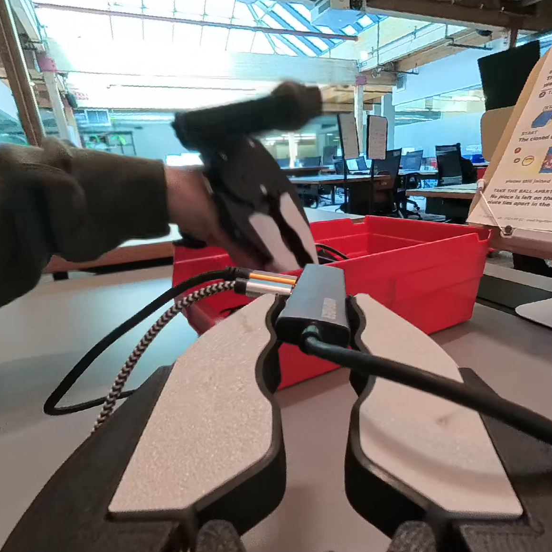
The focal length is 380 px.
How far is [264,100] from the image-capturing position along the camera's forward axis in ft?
0.940

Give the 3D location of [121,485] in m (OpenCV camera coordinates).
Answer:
(-0.027, 0.037, 0.066)

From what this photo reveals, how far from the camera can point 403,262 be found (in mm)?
334

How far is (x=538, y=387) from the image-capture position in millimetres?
279

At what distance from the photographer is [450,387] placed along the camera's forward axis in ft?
0.239

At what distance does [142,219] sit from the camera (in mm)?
355

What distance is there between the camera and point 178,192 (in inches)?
13.88

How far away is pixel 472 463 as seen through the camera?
6.4 cm

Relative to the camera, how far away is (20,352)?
1.435ft

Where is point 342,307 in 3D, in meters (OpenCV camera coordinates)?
(0.022, 0.011, 0.122)

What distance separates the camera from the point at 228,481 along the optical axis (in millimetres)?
64

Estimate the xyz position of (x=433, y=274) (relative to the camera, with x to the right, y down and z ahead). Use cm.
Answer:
(15.3, 0.0, 35.9)
